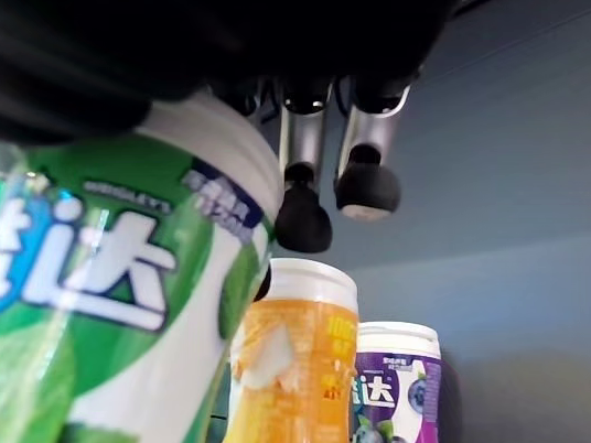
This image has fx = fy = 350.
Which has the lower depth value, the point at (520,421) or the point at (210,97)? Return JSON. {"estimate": "point at (210,97)"}
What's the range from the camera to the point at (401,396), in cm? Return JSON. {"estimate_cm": 21}
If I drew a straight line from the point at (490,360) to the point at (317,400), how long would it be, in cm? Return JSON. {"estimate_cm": 16}
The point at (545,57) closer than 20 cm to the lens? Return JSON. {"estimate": false}
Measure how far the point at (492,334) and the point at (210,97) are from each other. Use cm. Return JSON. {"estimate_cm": 26}
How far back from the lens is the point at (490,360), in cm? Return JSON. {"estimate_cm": 24}
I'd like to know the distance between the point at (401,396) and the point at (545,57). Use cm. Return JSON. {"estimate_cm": 30}
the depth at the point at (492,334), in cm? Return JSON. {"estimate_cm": 25}
